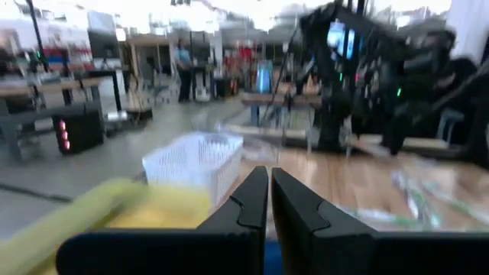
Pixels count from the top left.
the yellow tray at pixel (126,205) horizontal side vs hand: left
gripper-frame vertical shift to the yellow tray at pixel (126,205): 19.9 cm down
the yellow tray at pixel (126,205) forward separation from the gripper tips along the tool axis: 26.9 cm
